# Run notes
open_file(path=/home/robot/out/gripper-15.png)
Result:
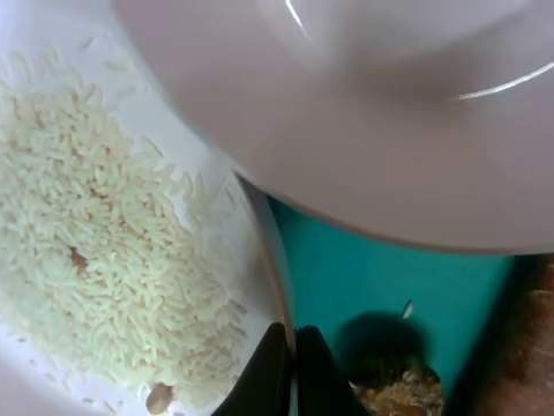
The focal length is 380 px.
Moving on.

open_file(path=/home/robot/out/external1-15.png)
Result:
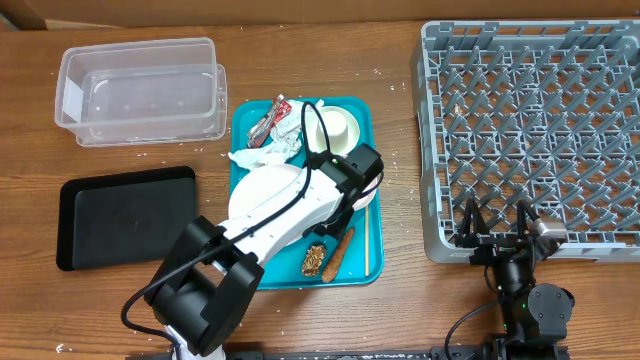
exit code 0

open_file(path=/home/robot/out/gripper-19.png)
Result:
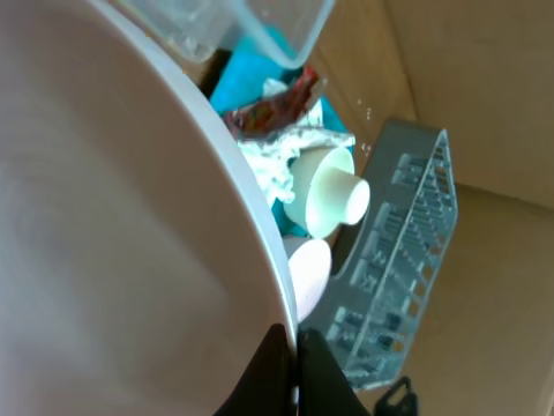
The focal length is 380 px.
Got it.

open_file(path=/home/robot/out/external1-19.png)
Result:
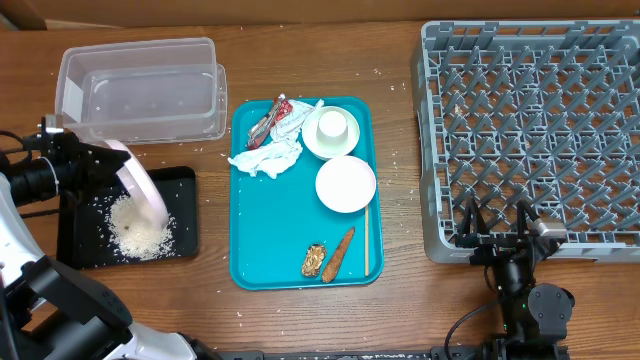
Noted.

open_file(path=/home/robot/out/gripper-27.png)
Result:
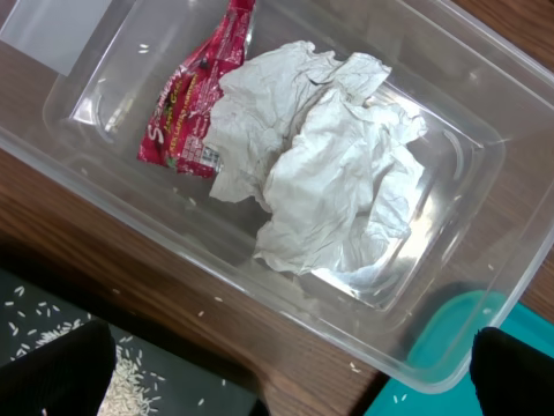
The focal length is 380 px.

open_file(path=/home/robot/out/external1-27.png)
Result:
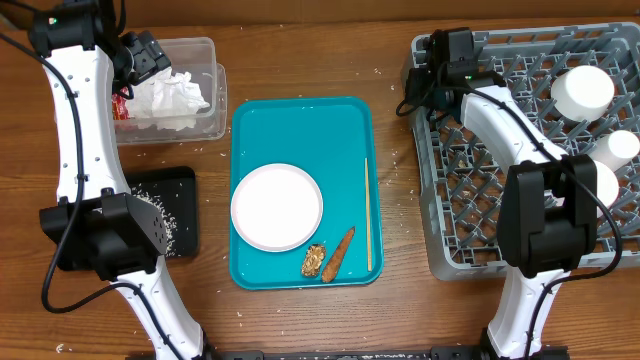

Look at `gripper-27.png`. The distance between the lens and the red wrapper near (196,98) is two hundred sixty-one millimetres.
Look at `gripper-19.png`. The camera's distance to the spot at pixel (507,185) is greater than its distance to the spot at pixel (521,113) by three hundred fifteen millimetres.
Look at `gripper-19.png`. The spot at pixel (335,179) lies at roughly four hundred fifty millimetres from the camera.
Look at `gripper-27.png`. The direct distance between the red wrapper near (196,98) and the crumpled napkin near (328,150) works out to ninety-eight millimetres.
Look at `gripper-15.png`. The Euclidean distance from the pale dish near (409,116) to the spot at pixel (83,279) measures one hundred eighteen millimetres.
